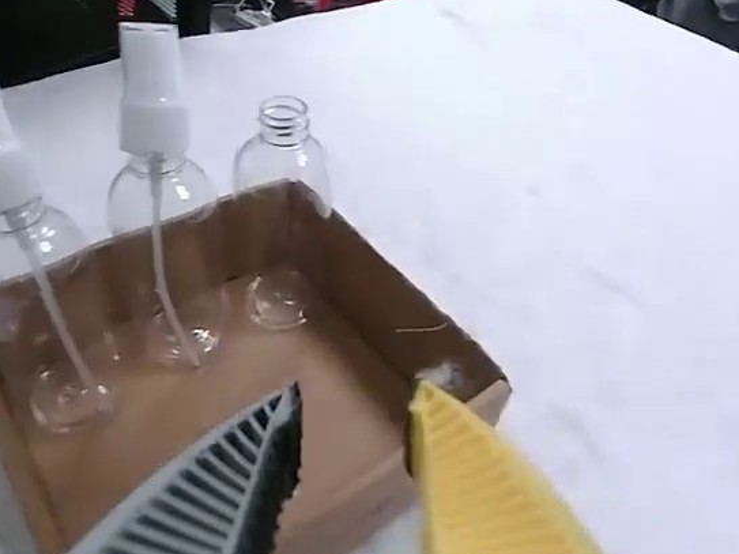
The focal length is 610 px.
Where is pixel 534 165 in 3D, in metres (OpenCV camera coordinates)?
(0.133, -0.090, 0.502)

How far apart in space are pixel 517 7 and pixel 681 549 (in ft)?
1.96

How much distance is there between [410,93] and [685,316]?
12.13 inches

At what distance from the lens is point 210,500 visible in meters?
0.09

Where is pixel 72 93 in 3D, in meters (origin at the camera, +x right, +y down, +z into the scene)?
(-0.268, -0.166, 0.548)

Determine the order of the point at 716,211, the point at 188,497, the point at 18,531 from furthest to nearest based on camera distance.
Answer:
the point at 716,211 → the point at 18,531 → the point at 188,497

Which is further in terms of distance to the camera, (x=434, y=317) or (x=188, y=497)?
(x=434, y=317)

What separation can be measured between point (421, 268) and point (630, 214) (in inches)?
6.81

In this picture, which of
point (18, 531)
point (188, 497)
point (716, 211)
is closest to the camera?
point (188, 497)

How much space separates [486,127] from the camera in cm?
53.7

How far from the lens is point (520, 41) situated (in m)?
0.65

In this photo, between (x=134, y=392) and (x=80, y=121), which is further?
(x=80, y=121)

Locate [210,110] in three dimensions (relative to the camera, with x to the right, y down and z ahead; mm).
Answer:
(-144, -151, 552)

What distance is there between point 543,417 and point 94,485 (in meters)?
0.23

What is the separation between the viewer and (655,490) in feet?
1.02

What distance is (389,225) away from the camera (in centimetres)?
44.5

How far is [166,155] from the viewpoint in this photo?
244mm

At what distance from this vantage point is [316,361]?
1.136 feet

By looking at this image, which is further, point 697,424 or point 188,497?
point 697,424

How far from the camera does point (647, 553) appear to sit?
0.948 ft

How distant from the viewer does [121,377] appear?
326mm

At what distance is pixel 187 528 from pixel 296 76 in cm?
56.0

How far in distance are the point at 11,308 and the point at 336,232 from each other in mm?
165
